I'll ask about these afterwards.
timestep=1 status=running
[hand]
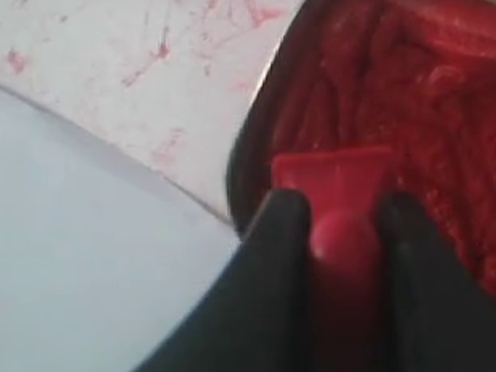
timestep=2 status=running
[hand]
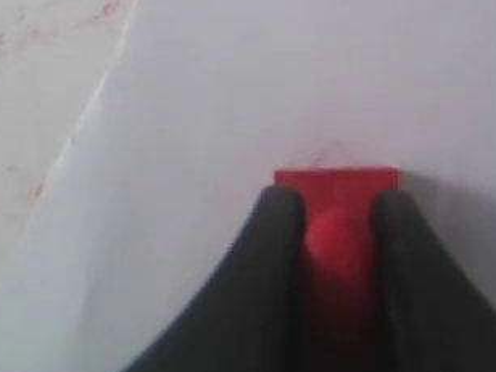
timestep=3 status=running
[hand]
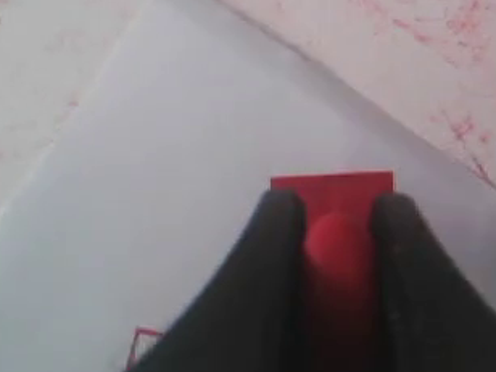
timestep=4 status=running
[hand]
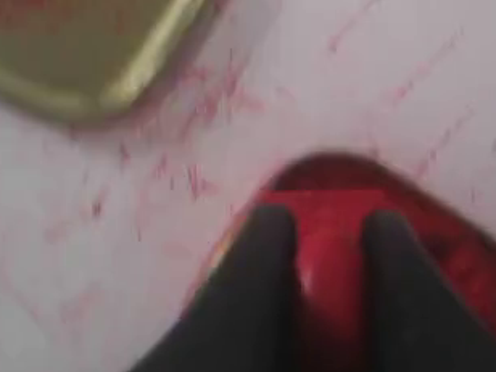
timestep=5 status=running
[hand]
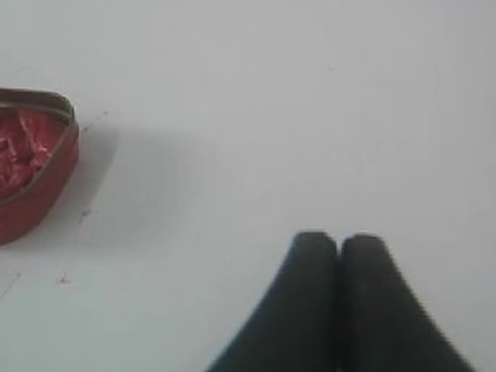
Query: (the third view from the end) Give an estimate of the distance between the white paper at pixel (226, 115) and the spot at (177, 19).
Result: roughly 25 mm
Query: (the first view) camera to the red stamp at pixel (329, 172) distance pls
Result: roughly 121 mm
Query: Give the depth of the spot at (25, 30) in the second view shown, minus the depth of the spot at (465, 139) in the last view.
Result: -247 mm
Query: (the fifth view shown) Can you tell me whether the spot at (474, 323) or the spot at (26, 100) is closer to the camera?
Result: the spot at (474, 323)
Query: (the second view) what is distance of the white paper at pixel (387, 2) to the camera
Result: roughly 137 mm
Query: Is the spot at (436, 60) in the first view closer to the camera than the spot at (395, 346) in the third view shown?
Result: no
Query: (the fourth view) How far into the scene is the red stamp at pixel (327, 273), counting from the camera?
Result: roughly 106 mm
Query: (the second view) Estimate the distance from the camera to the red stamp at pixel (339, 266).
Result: roughly 105 mm
